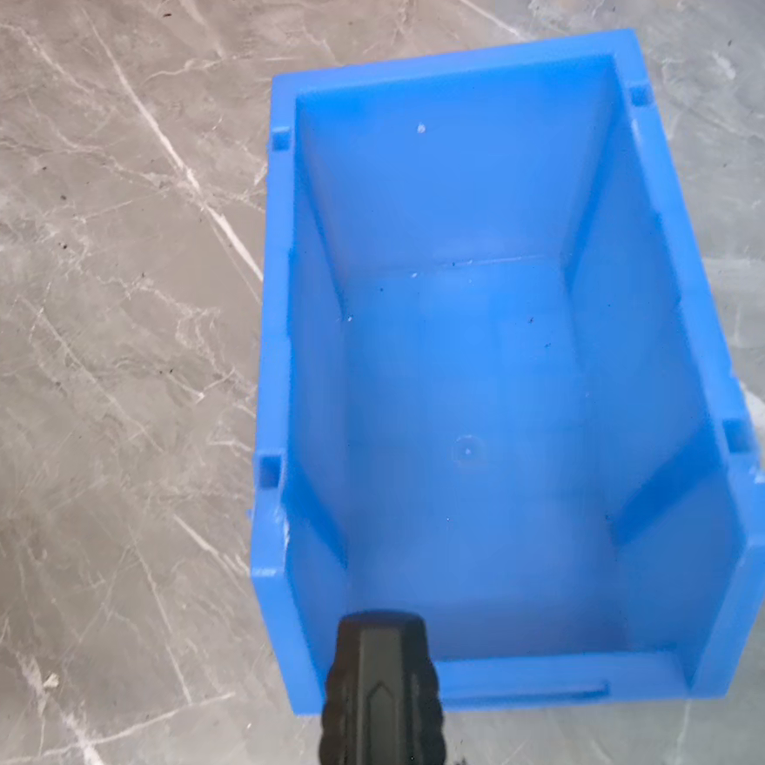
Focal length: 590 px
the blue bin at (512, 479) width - 153 mm
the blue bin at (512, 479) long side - 247 mm
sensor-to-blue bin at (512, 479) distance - 293 mm
